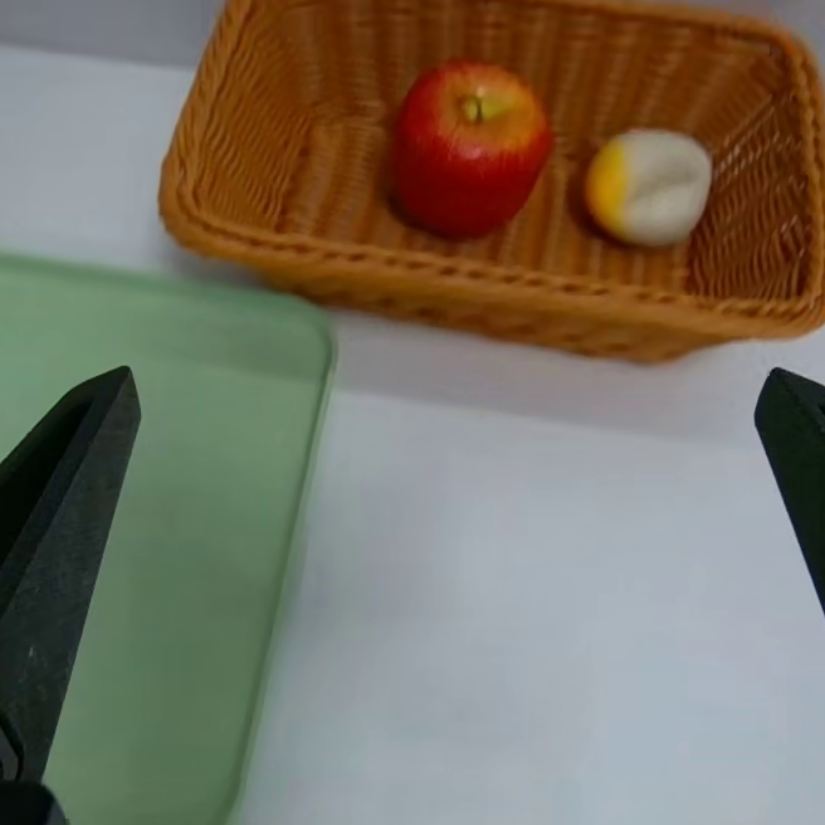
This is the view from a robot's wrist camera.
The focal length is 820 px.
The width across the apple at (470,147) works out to 7.3 centimetres.
